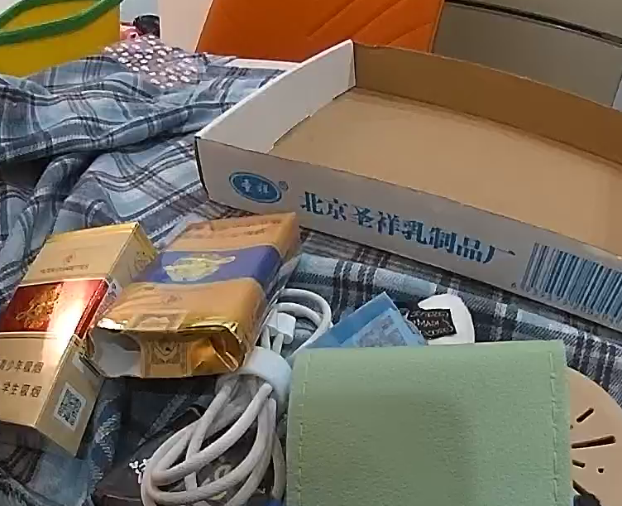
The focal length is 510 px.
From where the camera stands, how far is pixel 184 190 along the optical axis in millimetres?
292

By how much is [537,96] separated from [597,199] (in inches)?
3.63

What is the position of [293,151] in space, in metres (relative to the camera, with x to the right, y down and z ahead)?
(-0.012, -0.062, 0.311)

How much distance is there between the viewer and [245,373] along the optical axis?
14.7 centimetres

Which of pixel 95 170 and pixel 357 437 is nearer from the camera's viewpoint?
pixel 357 437

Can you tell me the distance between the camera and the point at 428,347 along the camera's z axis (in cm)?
12.0

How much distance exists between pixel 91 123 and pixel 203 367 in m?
0.240

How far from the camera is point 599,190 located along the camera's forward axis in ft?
0.928

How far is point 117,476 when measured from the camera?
0.128 m

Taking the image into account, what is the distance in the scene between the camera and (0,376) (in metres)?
0.154

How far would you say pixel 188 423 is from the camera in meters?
0.145

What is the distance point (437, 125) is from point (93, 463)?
0.292 meters

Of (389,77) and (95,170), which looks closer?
(95,170)

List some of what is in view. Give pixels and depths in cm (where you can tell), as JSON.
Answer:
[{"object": "round beige disc", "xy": [599, 439], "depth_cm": 13.9}, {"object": "open cardboard tray", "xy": [466, 175], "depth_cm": 29.0}, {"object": "white cable", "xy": [217, 439]}]

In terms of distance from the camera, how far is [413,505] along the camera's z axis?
10.0 centimetres

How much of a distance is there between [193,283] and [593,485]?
14.5cm

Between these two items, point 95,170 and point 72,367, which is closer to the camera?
point 72,367

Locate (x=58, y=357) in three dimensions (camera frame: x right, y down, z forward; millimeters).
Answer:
(-84, 28, 150)
